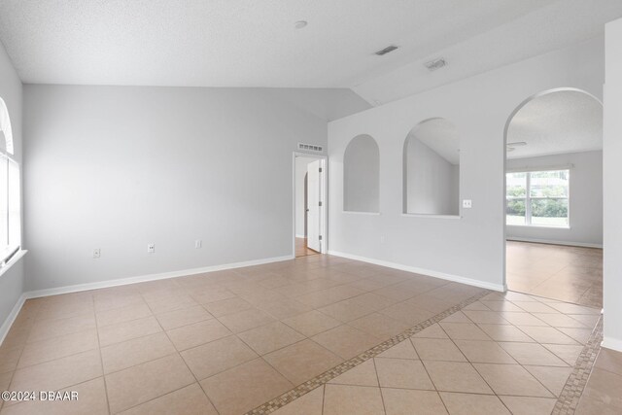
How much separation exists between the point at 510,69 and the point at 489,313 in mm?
2936

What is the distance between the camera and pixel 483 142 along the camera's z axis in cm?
398

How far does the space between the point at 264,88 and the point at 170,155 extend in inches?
76.2

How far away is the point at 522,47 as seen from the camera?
351 centimetres

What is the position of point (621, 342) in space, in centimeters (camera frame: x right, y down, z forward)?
(240, 105, 235)

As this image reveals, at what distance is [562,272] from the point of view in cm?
484

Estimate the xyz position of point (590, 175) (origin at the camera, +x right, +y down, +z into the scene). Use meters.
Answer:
(6.84, -0.78, 7.42)

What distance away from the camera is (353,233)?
587cm

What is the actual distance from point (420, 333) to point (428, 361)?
0.46m

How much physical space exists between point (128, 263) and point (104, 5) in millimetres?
3205

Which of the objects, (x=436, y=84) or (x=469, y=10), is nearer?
(x=469, y=10)

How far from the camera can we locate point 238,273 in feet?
15.8

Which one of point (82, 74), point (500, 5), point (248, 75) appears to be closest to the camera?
point (500, 5)

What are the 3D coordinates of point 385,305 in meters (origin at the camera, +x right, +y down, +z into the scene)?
(0.82, 1.09, 3.36)

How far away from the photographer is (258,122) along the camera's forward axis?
5402 millimetres

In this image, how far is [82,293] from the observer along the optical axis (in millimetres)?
3818

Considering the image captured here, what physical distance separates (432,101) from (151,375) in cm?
468

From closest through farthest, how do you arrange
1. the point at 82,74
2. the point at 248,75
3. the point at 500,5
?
the point at 500,5 → the point at 82,74 → the point at 248,75

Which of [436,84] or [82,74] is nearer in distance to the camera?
[82,74]

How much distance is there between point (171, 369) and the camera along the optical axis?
6.89ft

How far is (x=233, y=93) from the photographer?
16.7 ft

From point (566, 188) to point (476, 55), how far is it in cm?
626
